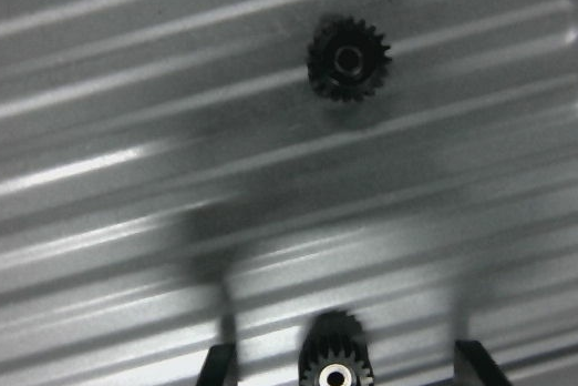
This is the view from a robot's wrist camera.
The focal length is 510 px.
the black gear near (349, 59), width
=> 2.0 centimetres.
